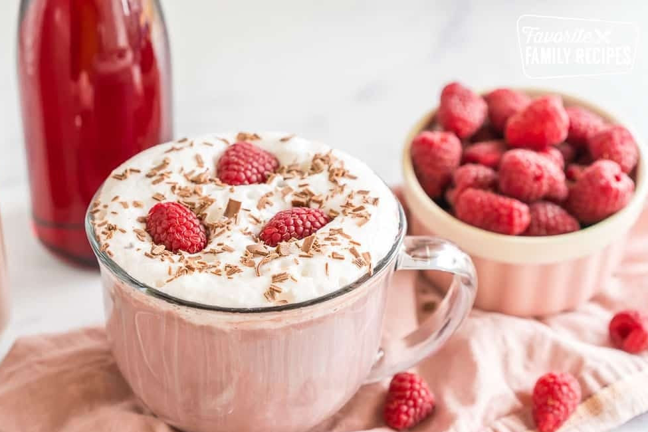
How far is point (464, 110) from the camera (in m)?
0.512
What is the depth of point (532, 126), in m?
0.493
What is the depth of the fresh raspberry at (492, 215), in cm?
47.6
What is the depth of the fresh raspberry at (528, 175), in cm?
47.6
